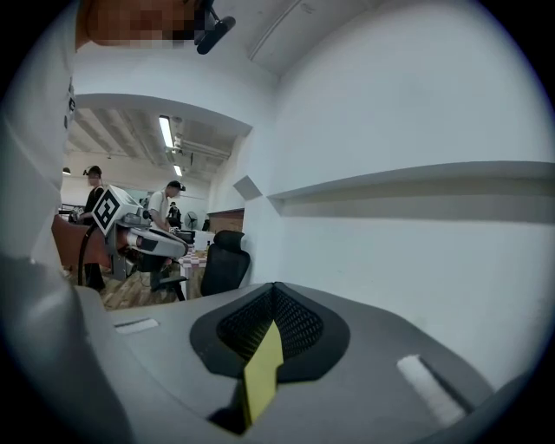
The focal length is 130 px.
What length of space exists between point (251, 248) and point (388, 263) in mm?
962

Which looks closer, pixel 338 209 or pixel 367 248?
pixel 367 248

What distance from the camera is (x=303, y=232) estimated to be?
2.953 ft

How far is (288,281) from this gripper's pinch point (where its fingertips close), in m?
0.962

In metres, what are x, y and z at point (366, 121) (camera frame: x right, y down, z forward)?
(0.395, -0.425, 0.422)

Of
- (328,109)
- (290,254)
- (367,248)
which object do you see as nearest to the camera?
(367,248)

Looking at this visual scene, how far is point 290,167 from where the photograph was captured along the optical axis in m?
0.845

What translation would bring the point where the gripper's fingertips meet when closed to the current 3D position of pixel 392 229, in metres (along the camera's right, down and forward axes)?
(0.506, -0.009, 0.342)

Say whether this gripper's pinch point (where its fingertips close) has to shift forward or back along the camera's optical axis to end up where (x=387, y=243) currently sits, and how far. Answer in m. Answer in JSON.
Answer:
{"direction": "forward", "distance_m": 0.354}

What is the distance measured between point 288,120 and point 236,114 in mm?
494

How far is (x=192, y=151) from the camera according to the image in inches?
108.63

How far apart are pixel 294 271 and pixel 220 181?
138.71 inches

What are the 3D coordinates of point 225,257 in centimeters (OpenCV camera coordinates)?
(-46.2, 34.6, 112.3)

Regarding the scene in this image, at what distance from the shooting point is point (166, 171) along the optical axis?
431.5 cm

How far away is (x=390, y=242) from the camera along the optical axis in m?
0.449

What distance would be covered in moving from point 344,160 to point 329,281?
63.4 centimetres

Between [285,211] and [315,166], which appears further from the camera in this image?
[285,211]

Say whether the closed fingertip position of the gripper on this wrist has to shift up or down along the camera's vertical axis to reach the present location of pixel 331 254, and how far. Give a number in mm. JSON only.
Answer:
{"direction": "down", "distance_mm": 147}

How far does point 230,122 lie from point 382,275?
158.3 cm

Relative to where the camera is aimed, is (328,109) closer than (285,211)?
Yes

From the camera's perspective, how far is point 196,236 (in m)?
1.732

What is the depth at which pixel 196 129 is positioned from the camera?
2495 mm

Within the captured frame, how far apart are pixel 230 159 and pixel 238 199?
1652mm

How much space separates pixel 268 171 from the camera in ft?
3.516

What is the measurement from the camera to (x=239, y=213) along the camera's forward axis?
2.198 metres

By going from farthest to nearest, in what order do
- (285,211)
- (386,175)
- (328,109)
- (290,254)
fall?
(285,211) → (290,254) → (328,109) → (386,175)

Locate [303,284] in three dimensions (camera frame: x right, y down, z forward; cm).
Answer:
(18.8, 44.5, 83.3)
